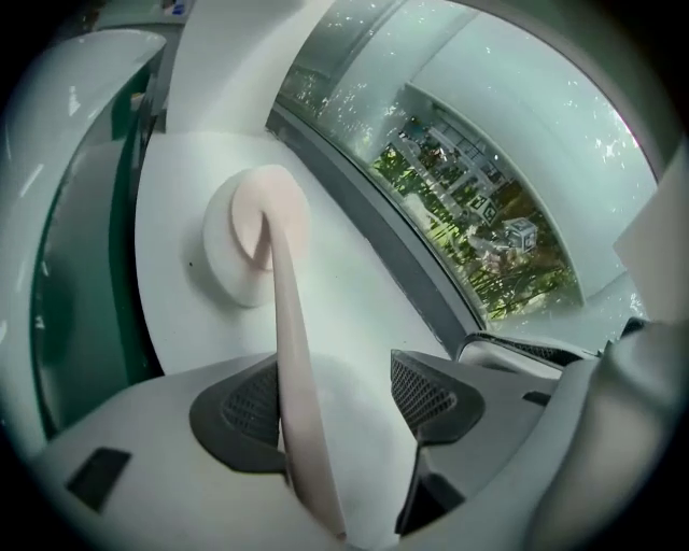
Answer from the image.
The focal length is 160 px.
1. Can you tell how far the point at (x=228, y=139) is from the camera? No need to be exact.
22 cm
2. I'd like to know how much farther the point at (x=343, y=151) is than the point at (x=412, y=235) from where the camera is. No need to be exact.
7 cm
3. What's the depth to the point at (x=385, y=347)? No need to be exact.
18 cm
